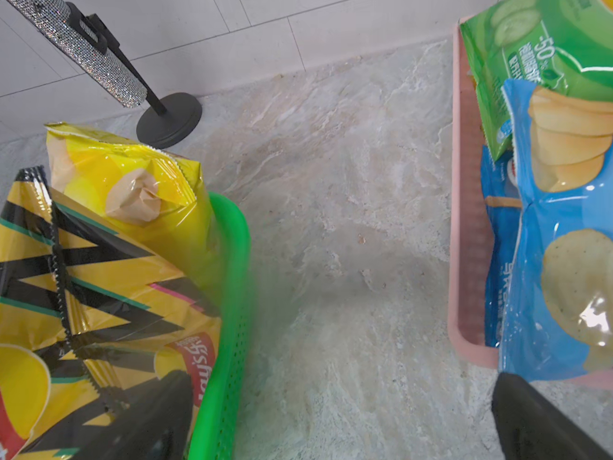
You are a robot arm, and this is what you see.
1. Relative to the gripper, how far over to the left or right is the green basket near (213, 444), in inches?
Left by 3.4 in.
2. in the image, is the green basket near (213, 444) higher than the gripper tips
No.
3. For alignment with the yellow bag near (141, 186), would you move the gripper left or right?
Left.
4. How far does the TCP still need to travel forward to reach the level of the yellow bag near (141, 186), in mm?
121 mm.
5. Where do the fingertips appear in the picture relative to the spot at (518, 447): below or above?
Above.
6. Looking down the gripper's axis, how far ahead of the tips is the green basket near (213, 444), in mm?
57 mm.
